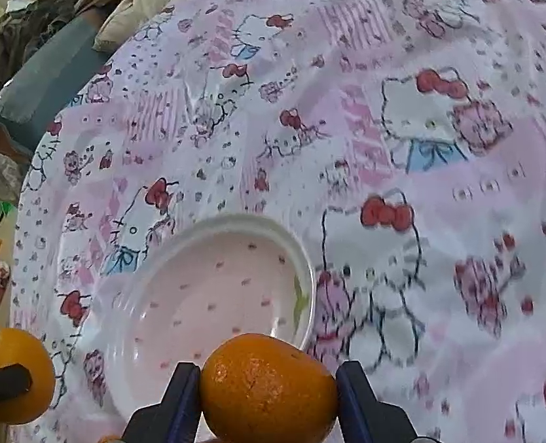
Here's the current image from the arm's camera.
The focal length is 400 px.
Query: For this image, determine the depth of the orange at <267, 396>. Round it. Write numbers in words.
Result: Ten centimetres
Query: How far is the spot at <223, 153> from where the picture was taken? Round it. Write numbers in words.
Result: Forty-two centimetres
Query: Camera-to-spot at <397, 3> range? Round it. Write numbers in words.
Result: Forty-three centimetres
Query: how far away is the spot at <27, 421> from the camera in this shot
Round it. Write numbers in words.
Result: Nineteen centimetres
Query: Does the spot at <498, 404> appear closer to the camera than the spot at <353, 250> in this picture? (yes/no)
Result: Yes
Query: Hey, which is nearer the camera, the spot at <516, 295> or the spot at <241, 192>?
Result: The spot at <516, 295>
